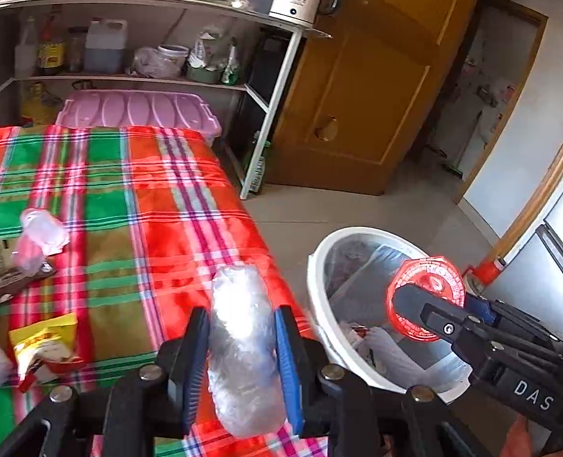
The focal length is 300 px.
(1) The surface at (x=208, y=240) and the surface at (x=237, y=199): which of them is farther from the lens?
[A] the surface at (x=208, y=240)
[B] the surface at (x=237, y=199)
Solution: B
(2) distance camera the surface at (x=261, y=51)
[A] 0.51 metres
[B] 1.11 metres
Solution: B
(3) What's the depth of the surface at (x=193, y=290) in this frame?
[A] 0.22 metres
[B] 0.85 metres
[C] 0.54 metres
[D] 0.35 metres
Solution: A
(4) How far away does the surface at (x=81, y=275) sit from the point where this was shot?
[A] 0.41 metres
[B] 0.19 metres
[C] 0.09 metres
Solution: B
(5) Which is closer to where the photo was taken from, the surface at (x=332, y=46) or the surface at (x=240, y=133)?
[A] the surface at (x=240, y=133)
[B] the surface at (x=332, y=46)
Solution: B
